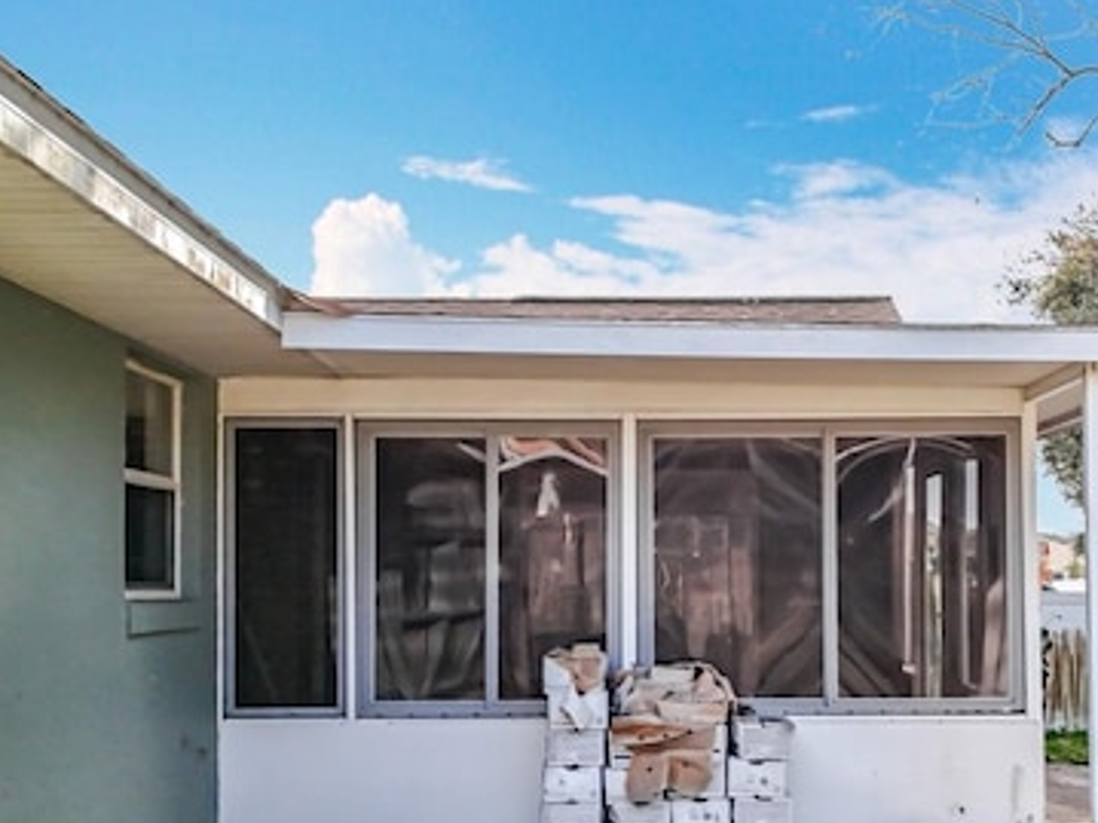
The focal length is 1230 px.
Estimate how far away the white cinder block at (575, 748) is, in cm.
619.1
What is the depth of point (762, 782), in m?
6.215
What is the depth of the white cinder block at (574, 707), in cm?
622.3
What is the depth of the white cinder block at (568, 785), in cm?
614.8
